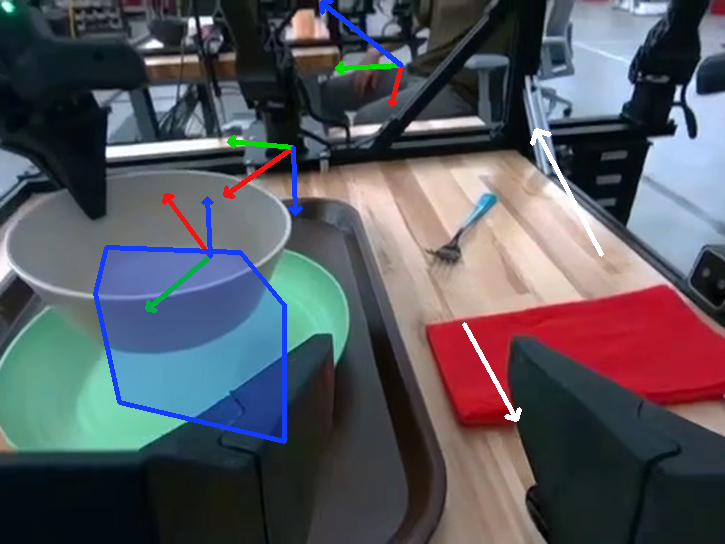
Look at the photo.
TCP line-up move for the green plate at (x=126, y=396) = 206 millimeters to the left, then 156 millimeters down
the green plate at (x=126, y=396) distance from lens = 368 millimeters
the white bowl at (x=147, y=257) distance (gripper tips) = 324 millimeters
